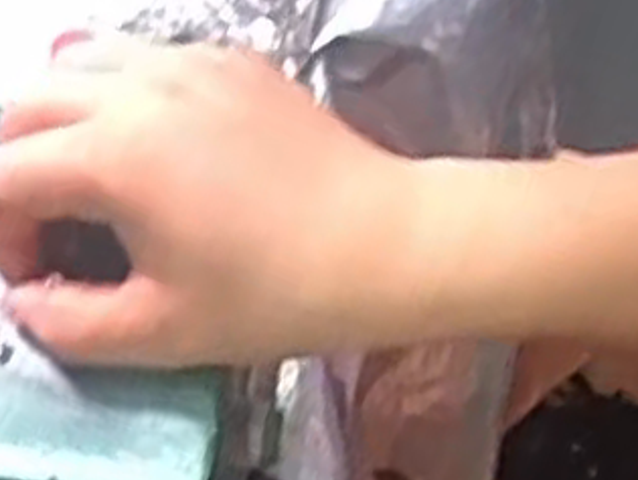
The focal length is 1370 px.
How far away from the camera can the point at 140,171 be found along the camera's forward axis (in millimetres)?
372

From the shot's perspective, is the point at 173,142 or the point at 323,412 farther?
the point at 323,412

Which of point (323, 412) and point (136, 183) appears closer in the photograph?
point (136, 183)

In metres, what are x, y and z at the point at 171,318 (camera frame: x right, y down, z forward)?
(-0.042, 0.022, 0.384)

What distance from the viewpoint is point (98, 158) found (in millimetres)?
378

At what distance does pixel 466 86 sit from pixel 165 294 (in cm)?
34.2

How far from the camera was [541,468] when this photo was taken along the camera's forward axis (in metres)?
1.095

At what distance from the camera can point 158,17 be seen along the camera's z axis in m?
0.602

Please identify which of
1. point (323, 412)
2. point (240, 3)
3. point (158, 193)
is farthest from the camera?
point (240, 3)

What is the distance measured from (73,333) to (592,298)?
5.91 inches

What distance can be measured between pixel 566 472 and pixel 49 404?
75.4 centimetres

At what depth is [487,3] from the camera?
2.247 ft

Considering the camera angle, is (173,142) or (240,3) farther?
(240,3)

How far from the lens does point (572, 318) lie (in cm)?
38.9

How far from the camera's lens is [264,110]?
398 mm

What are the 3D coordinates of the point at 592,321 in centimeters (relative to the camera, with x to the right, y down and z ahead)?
(7.7, 2.3, 39.0)

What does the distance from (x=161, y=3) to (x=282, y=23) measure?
0.054 m

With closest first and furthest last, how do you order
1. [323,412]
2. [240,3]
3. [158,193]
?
[158,193] → [323,412] → [240,3]

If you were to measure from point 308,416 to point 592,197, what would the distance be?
0.493ft

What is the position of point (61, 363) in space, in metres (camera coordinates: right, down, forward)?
(-0.081, 0.039, 0.427)

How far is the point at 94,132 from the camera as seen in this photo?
38.4cm

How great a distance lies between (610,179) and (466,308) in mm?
62

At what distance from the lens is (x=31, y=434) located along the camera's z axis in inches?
15.81
